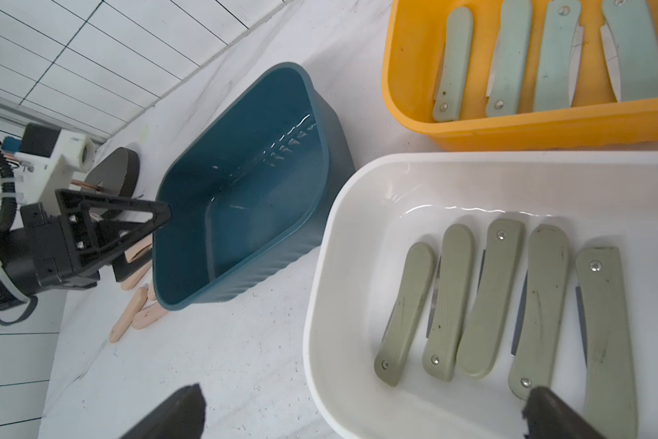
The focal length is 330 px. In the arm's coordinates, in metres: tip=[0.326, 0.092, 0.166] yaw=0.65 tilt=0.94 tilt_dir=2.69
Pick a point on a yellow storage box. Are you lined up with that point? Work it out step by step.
Yellow storage box: at (617, 123)
Spot straight below the gripper: (481, 372)
Gap right in the image ≈ 0.090 m
Gap up in the image ≈ 0.113 m
Image right, in the arm's axes = (cos(yaw), sin(yaw)) = (cos(0.65), sin(0.65)) = (0.796, 0.605)
Image up, in the arm's axes = (-sin(yaw), cos(yaw)) = (-0.605, 0.796)
Move = gap right × image right + gap up × image up = 0.090 × (0.796, 0.605) + 0.113 × (-0.605, 0.796) = (0.003, 0.144) m
New position = tip + move = (0.326, 0.092) + (0.003, 0.144) = (0.329, 0.236) m
Distance to move = √(0.003² + 0.144²) = 0.144 m
Lined up (within 0.02 m)? 0.144 ≥ 0.02, so no
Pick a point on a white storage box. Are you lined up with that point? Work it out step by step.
White storage box: at (566, 163)
Spot straight below the gripper: (481, 372)
Gap right in the image ≈ 0.064 m
Gap up in the image ≈ 0.094 m
Image right, in the arm's axes = (cos(yaw), sin(yaw)) = (cos(0.65), sin(0.65)) = (0.796, 0.605)
Image up, in the arm's axes = (-sin(yaw), cos(yaw)) = (-0.605, 0.796)
Move = gap right × image right + gap up × image up = 0.064 × (0.796, 0.605) + 0.094 × (-0.605, 0.796) = (-0.006, 0.114) m
New position = tip + move = (0.326, 0.092) + (-0.006, 0.114) = (0.320, 0.206) m
Distance to move = √((-0.006)² + 0.114²) = 0.114 m
Lined up (within 0.02 m)? 0.114 ≥ 0.02, so no
